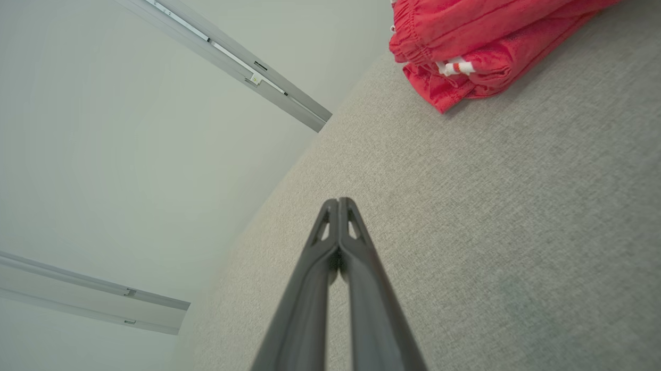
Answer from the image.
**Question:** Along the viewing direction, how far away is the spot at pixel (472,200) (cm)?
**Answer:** About 17.7 cm.

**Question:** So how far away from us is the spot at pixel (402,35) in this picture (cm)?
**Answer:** About 19.7 cm.

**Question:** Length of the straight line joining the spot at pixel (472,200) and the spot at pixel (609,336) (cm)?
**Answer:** About 9.3 cm.

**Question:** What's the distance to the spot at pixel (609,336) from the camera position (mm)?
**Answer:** About 106 mm.

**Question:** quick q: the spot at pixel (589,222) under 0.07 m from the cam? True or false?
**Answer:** False.

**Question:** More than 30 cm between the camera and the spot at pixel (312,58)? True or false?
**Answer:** True.

